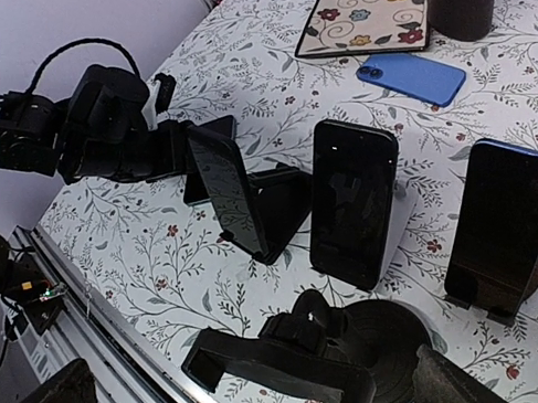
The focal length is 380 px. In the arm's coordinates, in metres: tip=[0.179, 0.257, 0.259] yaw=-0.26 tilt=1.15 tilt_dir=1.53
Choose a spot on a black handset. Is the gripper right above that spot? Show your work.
Black handset: at (515, 182)
Spot straight below the gripper: (306, 394)
Error right in the picture ≈ 0.136 m
Error up in the picture ≈ 0.115 m
Picture right, in the arm's axes = (cos(yaw), sin(yaw)) = (cos(-0.26), sin(-0.26)) = (0.966, -0.257)
Picture up, in the arm's axes = (-sin(yaw), cos(yaw)) = (0.257, 0.966)
Move = error right * picture right + error up * picture up = 0.136 * (0.966, -0.257) + 0.115 * (0.257, 0.966) = (0.161, 0.076) m
New position = tip + move = (0.179, 0.257) + (0.161, 0.076) = (0.340, 0.333) m
Length of the move = sqrt(0.161^2 + 0.076^2) = 0.178 m
Lined up (within 0.02 m)? 0.178 >= 0.02, so no
